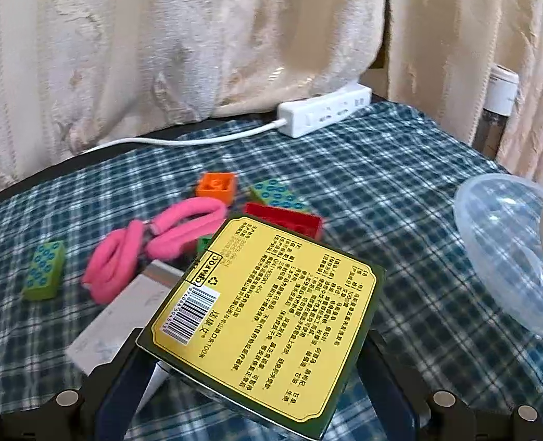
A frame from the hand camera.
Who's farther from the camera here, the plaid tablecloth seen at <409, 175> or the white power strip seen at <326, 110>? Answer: The white power strip
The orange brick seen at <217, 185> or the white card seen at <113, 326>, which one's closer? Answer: The white card
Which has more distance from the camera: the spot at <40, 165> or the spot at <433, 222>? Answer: The spot at <40, 165>
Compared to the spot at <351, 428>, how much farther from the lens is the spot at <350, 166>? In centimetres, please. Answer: Roughly 21.4 centimeters
